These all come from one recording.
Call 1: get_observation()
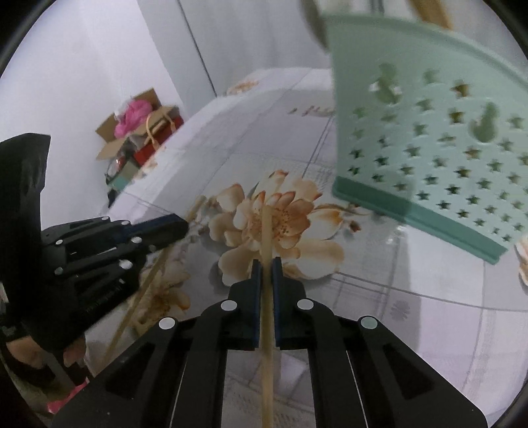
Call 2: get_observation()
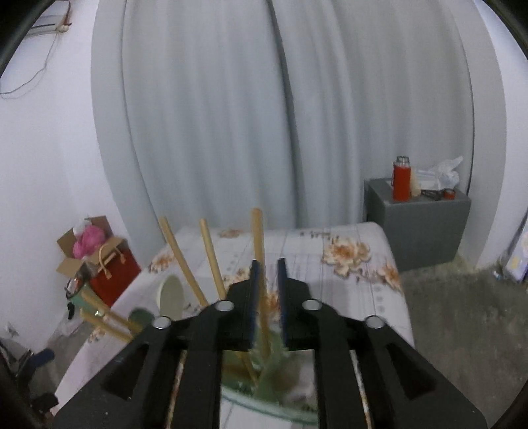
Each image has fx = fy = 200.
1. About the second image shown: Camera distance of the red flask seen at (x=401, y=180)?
Seen from the camera, the red flask seen at (x=401, y=180) lies at a depth of 727 mm.
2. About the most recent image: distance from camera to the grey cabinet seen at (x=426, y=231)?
The estimated depth of the grey cabinet seen at (x=426, y=231) from the camera is 758 mm.
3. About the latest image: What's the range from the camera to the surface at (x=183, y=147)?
From the lens, the surface at (x=183, y=147) is about 1008 mm away.
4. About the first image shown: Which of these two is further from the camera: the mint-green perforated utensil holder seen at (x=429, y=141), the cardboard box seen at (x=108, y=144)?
Of the mint-green perforated utensil holder seen at (x=429, y=141) and the cardboard box seen at (x=108, y=144), the one sitting further away is the cardboard box.
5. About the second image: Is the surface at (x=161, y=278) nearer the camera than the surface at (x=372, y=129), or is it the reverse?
Of the surface at (x=161, y=278) and the surface at (x=372, y=129), the lower depth value goes to the surface at (x=161, y=278).
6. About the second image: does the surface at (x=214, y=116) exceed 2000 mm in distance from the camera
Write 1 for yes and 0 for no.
0
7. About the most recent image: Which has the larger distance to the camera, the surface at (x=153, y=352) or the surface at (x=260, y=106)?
Of the two, the surface at (x=153, y=352) and the surface at (x=260, y=106), the farther is the surface at (x=260, y=106).
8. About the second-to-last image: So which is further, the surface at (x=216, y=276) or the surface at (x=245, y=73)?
Between the surface at (x=216, y=276) and the surface at (x=245, y=73), the more distant from the lens is the surface at (x=245, y=73).
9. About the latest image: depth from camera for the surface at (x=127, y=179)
The camera depth at the surface at (x=127, y=179) is 1010 mm.
